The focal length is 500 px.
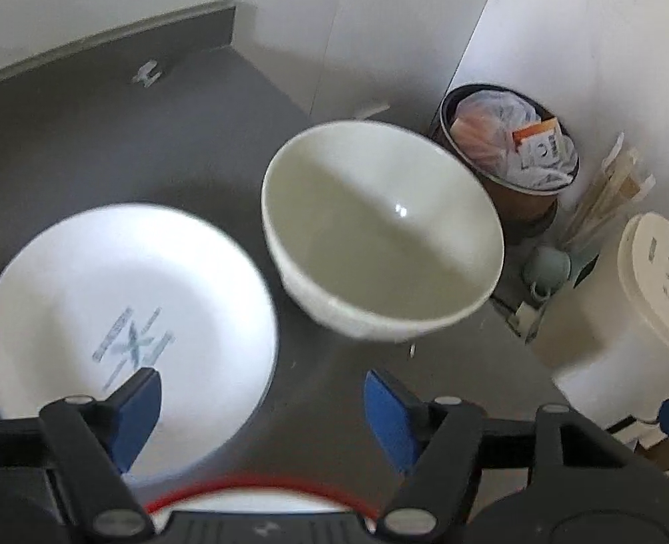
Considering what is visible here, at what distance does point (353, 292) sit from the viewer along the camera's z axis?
34.8cm

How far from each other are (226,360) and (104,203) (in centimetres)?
15.5

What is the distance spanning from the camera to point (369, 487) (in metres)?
0.28

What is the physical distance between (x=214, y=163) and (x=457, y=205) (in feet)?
0.63

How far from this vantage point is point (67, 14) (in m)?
0.33

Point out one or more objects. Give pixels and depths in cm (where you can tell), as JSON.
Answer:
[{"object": "red-rimmed dish", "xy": [257, 492]}, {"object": "dark grey counter", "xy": [71, 135], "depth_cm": 36.3}]

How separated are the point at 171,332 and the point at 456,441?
0.790 feet

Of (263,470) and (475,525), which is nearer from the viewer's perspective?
(475,525)

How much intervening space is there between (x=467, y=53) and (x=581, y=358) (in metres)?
0.64

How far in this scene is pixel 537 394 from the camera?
0.34 metres

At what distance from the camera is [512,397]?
336 millimetres

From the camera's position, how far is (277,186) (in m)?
0.29

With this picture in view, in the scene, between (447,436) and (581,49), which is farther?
(581,49)

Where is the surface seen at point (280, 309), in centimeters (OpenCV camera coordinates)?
(-3.6, 2.5, 32.8)

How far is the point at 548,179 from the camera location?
0.66 metres

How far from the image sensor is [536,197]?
66.2 centimetres

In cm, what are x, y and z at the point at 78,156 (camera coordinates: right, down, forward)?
(-20.3, -9.3, 35.2)

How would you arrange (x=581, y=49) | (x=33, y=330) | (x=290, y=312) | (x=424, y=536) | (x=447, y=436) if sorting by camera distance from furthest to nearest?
(x=581, y=49)
(x=290, y=312)
(x=33, y=330)
(x=447, y=436)
(x=424, y=536)
